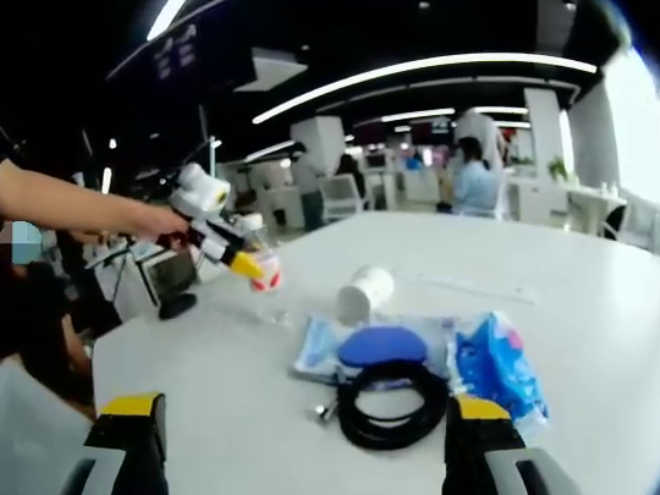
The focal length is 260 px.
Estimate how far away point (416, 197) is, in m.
4.130
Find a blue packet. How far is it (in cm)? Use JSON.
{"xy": [491, 366], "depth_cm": 18.8}
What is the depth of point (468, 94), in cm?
326.3
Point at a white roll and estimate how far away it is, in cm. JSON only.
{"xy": [366, 292], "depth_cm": 33.0}
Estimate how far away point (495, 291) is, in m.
0.359
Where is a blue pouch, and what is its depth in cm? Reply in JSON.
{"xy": [381, 346], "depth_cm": 30.1}
